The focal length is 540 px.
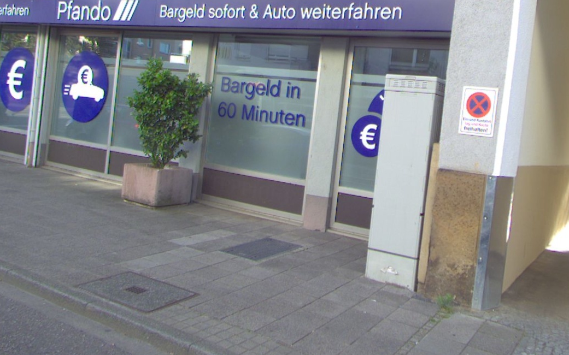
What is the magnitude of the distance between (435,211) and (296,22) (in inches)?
122

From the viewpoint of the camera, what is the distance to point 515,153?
449 cm

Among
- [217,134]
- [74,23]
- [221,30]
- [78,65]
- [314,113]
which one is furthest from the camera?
[78,65]

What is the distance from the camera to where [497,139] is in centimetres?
439

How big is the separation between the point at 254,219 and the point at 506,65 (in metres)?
4.07

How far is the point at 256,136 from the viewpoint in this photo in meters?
7.68

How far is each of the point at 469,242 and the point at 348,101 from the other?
2809 mm

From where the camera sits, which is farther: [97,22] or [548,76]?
[97,22]

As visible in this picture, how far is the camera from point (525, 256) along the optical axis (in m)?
6.07

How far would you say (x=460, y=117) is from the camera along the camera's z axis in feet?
14.9

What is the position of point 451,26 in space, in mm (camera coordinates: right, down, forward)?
(1755, -1534, 5469)

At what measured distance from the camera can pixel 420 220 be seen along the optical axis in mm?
4803

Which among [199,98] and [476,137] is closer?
[476,137]

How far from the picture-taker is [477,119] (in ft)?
14.7

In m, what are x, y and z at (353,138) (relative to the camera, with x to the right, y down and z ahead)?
(0.88, -0.48, 6.76)

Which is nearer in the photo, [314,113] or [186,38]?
[314,113]

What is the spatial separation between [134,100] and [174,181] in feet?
3.91

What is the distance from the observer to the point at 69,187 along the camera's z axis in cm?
861

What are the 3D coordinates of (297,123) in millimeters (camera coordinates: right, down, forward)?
(177, -702, 7225)

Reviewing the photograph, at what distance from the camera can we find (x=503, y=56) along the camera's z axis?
433 centimetres

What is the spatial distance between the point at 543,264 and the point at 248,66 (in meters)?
5.21

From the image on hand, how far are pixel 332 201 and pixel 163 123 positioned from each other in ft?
8.34

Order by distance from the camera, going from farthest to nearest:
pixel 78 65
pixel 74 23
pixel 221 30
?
pixel 78 65, pixel 74 23, pixel 221 30
